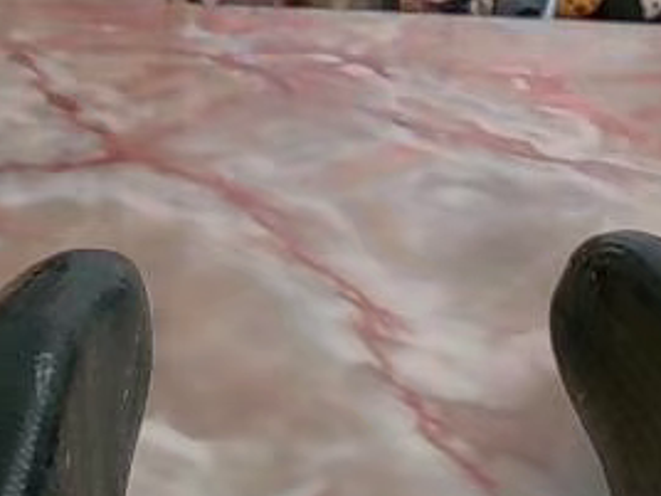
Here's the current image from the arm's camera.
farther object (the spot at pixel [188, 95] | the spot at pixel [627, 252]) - The spot at pixel [188, 95]
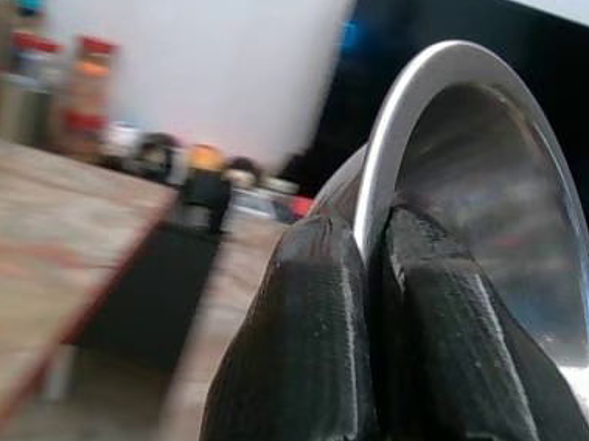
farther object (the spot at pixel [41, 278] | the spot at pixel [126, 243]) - The spot at pixel [126, 243]
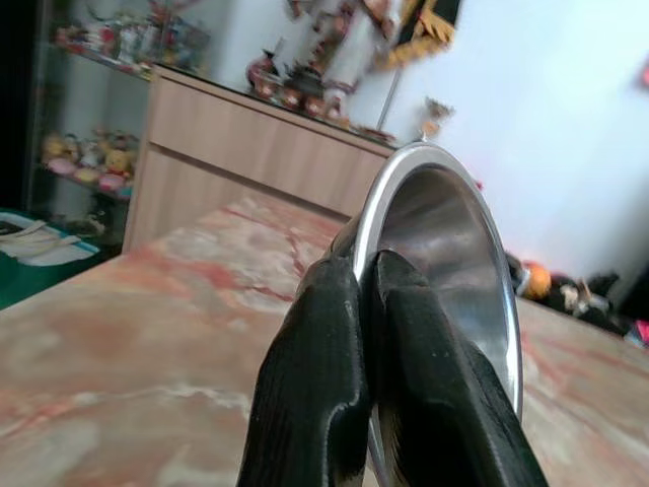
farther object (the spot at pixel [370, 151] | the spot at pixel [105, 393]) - The spot at pixel [370, 151]
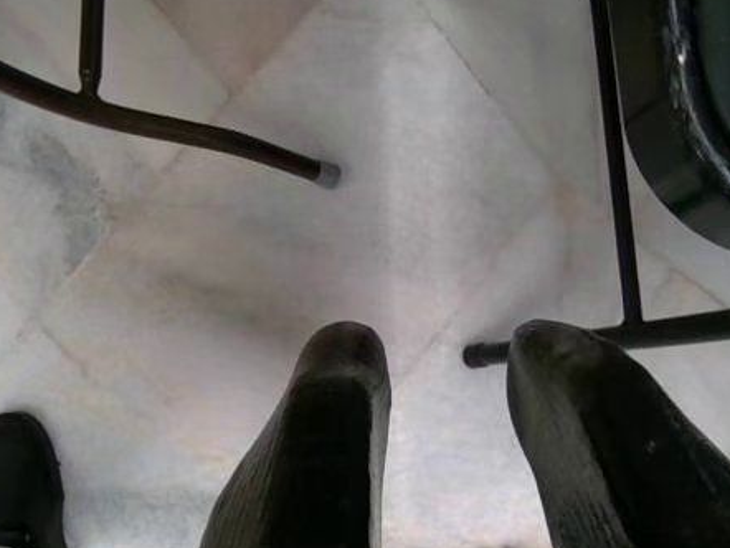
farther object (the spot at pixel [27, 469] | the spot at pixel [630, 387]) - The spot at pixel [27, 469]
